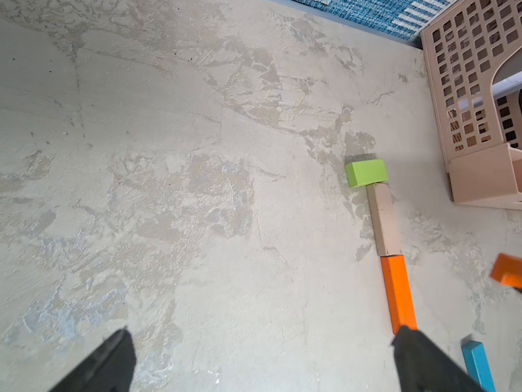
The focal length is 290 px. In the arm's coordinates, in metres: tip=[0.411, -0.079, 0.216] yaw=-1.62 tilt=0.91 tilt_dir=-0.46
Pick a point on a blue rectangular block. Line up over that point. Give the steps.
Blue rectangular block: at (474, 348)
Spot straight below the gripper: (176, 309)
Offset right in the picture ≈ 0.404 m
Offset up in the picture ≈ -0.058 m
Picture right, in the arm's axes = (cos(yaw), sin(yaw)) = (cos(-1.62), sin(-1.62)) = (-0.049, -0.999)
Picture up, in the arm's axes = (-sin(yaw), cos(yaw)) = (0.999, -0.049)
Move = offset right × picture right + offset up × picture up = 0.404 × (-0.049, -0.999) + (-0.058) × (0.999, -0.049) = (-0.078, -0.401) m
Goal = tip + move = (0.411, -0.079) + (-0.078, -0.401) = (0.333, -0.480) m
Length of the move = √((-0.078)² + (-0.401)²) = 0.409 m
Lined up before the move (within 0.02 m)? 0.409 ≥ 0.02, so no
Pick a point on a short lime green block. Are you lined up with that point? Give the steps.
Short lime green block: at (364, 172)
Spot straight below the gripper: (176, 309)
Offset right in the picture ≈ 0.220 m
Offset up in the picture ≈ 0.151 m
Picture right, in the arm's axes = (cos(yaw), sin(yaw)) = (cos(-1.62), sin(-1.62)) = (-0.049, -0.999)
Picture up, in the arm's axes = (-sin(yaw), cos(yaw)) = (0.999, -0.049)
Move = offset right × picture right + offset up × picture up = 0.220 × (-0.049, -0.999) + 0.151 × (0.999, -0.049) = (0.140, -0.227) m
Goal = tip + move = (0.411, -0.079) + (0.140, -0.227) = (0.551, -0.306) m
Length of the move = √(0.140² + (-0.227)²) = 0.267 m
Lined up (within 0.02 m)? 0.267 ≥ 0.02, so no
